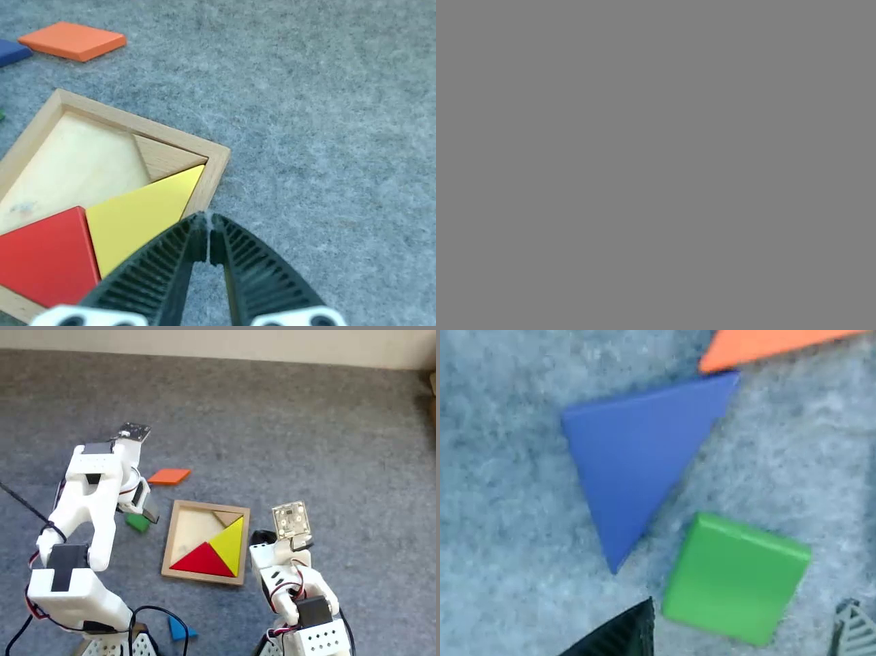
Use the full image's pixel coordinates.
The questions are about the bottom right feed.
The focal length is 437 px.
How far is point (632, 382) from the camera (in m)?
0.113
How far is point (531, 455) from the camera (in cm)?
12.3
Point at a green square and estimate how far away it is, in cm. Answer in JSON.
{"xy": [736, 579], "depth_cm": 12.8}
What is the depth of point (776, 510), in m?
0.129
